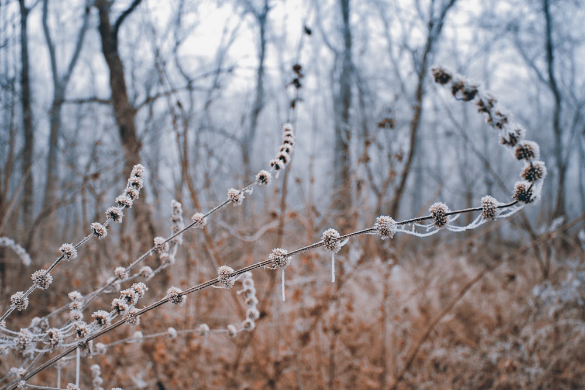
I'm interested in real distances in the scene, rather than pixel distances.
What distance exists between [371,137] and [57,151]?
5046 millimetres

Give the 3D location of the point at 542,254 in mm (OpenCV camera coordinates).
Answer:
(2667, 638, 3896)

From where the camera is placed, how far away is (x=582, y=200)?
11055 millimetres

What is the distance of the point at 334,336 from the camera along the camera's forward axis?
2.00 meters

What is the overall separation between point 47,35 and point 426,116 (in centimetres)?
951

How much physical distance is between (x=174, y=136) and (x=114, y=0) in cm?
155

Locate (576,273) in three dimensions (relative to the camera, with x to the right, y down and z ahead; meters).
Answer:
(1.58, 0.44, 2.03)

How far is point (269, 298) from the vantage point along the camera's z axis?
225 cm

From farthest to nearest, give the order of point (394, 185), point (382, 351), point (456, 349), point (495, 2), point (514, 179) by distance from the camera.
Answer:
point (514, 179) > point (495, 2) > point (394, 185) > point (456, 349) > point (382, 351)

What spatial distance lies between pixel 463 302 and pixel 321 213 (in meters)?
2.61

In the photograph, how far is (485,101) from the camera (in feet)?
2.36

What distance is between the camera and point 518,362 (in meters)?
2.04

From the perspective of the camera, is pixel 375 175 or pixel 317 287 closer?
pixel 317 287

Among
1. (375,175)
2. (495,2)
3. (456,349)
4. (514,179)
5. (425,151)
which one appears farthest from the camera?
(425,151)

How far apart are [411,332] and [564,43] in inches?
234

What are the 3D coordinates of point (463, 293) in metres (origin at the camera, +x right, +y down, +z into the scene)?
(0.80, 0.46, 1.70)

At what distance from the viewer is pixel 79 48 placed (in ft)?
23.2

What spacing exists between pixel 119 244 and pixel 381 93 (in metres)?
6.18

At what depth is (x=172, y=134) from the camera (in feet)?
12.1

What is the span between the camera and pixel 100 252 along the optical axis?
3.08 meters

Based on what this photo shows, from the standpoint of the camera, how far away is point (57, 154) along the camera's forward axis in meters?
5.34

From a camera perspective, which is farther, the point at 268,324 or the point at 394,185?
the point at 394,185

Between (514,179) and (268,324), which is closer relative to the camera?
(268,324)
